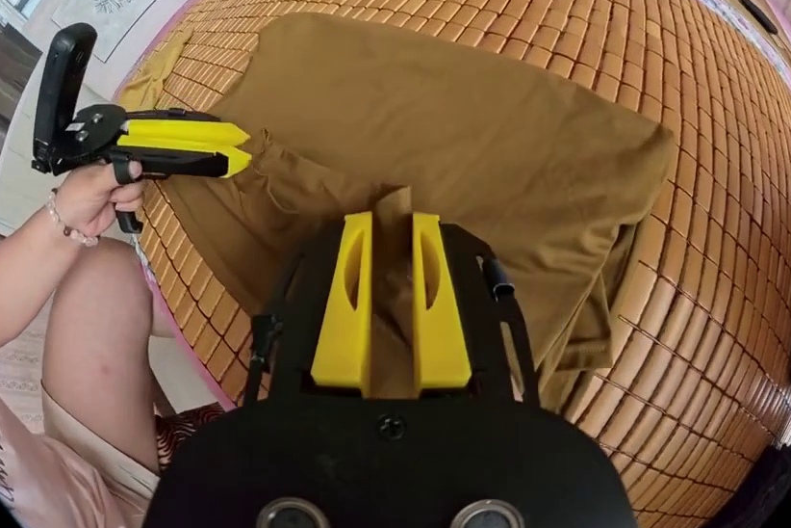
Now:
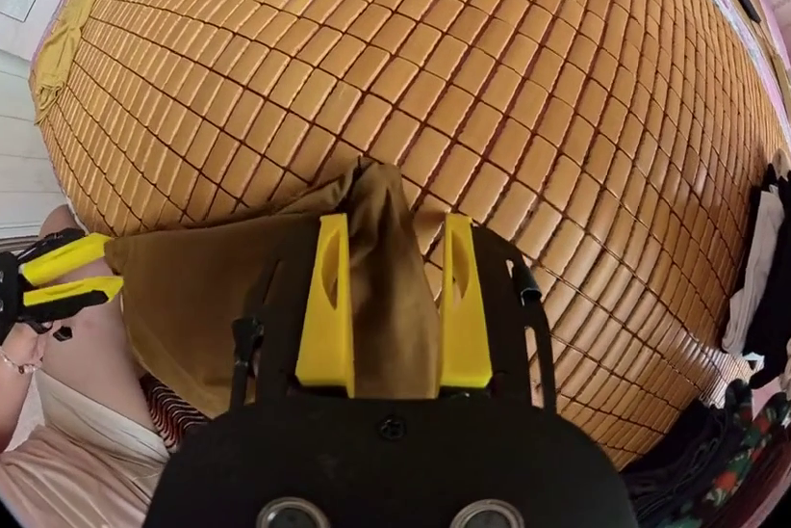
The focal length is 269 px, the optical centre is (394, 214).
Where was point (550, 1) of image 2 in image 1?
[592, 58]
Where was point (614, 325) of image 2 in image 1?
[693, 375]
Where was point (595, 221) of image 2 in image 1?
[665, 263]
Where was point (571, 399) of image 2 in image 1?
[647, 466]
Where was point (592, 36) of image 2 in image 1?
[634, 84]
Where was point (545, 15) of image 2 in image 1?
[589, 72]
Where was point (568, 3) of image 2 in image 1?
[607, 58]
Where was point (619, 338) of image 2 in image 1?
[698, 390]
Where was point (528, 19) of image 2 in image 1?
[575, 77]
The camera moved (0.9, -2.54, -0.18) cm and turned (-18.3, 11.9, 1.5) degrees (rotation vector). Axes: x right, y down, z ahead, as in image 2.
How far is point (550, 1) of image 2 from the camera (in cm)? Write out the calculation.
Same point in image 1: (592, 58)
Lens distortion: too large to triangulate
Estimated depth ≈ 18.0 cm
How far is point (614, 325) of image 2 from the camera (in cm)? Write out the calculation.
Same point in image 1: (693, 375)
Lens distortion: too large to triangulate
Estimated depth ≈ 18.3 cm
